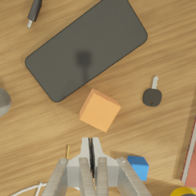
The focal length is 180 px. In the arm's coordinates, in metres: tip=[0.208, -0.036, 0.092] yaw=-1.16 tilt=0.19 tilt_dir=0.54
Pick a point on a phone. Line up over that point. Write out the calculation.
Phone: at (86, 48)
Where the gripper would land: (88, 123)
Error right in the picture ≈ -0.002 m
Error up in the picture ≈ 0.096 m
Picture right, in the arm's axes = (cos(yaw), sin(yaw)) = (cos(-1.16), sin(-1.16)) = (0.399, -0.917)
Picture up, in the arm's axes = (-sin(yaw), cos(yaw)) = (0.917, 0.399)
Move = error right * picture right + error up * picture up = -0.002 * (0.399, -0.917) + 0.096 * (0.917, 0.399) = (0.087, 0.040) m
Target = tip + move = (0.208, -0.036) + (0.087, 0.040) = (0.295, 0.004) m
Length of the move = sqrt(0.087^2 + 0.040^2) = 0.096 m
Lined up already (within 0.02 m)? 0.096 >= 0.02, so no
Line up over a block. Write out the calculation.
Block: at (139, 166)
Where the gripper would land: (88, 123)
Error right in the picture ≈ 0.075 m
Error up in the picture ≈ -0.071 m
Picture right, in the arm's axes = (cos(yaw), sin(yaw)) = (cos(-1.16), sin(-1.16)) = (0.399, -0.917)
Picture up, in the arm's axes = (-sin(yaw), cos(yaw)) = (0.917, 0.399)
Move = error right * picture right + error up * picture up = 0.075 * (0.399, -0.917) + (-0.071) * (0.917, 0.399) = (-0.035, -0.097) m
Target = tip + move = (0.208, -0.036) + (-0.035, -0.097) = (0.173, -0.133) m
Length of the move = sqrt((-0.035)^2 + (-0.097)^2) = 0.103 m
Lined up already (within 0.02 m)? 0.103 >= 0.02, so no
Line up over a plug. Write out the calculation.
Plug: at (34, 12)
Where the gripper would land: (88, 123)
Error right in the picture ≈ -0.069 m
Error up in the picture ≈ 0.140 m
Picture right, in the arm's axes = (cos(yaw), sin(yaw)) = (cos(-1.16), sin(-1.16)) = (0.399, -0.917)
Picture up, in the arm's axes = (-sin(yaw), cos(yaw)) = (0.917, 0.399)
Move = error right * picture right + error up * picture up = -0.069 * (0.399, -0.917) + 0.140 * (0.917, 0.399) = (0.101, 0.119) m
Target = tip + move = (0.208, -0.036) + (0.101, 0.119) = (0.309, 0.083) m
Length of the move = sqrt(0.101^2 + 0.119^2) = 0.156 m
Lined up already (within 0.02 m)? 0.156 >= 0.02, so no
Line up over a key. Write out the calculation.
Key: at (152, 94)
Where the gripper would land: (88, 123)
Error right in the picture ≈ 0.095 m
Error up in the picture ≈ 0.030 m
Picture right, in the arm's axes = (cos(yaw), sin(yaw)) = (cos(-1.16), sin(-1.16)) = (0.399, -0.917)
Picture up, in the arm's axes = (-sin(yaw), cos(yaw)) = (0.917, 0.399)
Move = error right * picture right + error up * picture up = 0.095 * (0.399, -0.917) + 0.030 * (0.917, 0.399) = (0.065, -0.075) m
Target = tip + move = (0.208, -0.036) + (0.065, -0.075) = (0.273, -0.111) m
Length of the move = sqrt(0.065^2 + (-0.075)^2) = 0.099 m
Lined up already (within 0.02 m)? 0.099 >= 0.02, so no
